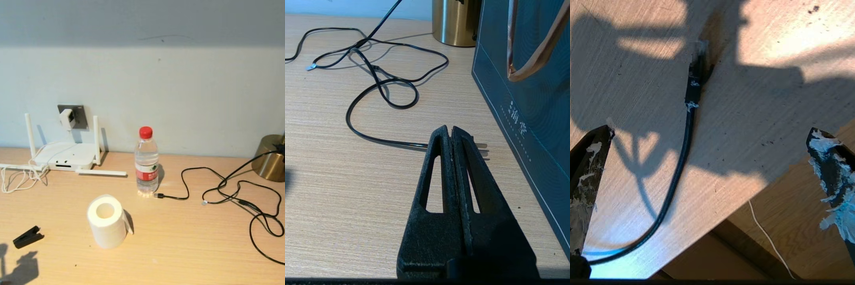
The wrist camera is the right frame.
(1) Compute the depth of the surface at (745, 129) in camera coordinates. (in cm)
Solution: about 19.7 cm
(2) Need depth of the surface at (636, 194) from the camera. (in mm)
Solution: about 253 mm
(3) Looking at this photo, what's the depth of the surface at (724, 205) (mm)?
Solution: about 233 mm
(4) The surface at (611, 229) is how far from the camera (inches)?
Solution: about 11.3 in
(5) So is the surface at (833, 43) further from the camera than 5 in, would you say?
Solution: yes
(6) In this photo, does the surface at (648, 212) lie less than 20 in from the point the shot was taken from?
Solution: yes
